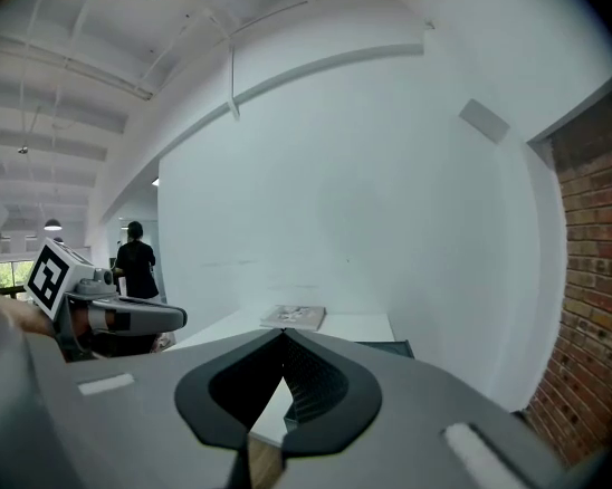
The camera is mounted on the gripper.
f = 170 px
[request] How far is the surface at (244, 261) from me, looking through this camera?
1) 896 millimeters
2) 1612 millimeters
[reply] 1
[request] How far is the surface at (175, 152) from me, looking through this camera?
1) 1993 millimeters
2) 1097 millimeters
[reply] 2
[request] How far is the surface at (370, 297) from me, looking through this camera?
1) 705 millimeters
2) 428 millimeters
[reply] 1
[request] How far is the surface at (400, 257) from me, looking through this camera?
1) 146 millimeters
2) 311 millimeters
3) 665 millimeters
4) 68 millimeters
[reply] 3
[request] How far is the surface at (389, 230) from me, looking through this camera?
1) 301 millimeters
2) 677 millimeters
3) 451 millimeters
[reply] 2
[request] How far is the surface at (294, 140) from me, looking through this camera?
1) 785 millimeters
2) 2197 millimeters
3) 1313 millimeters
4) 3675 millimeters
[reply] 1
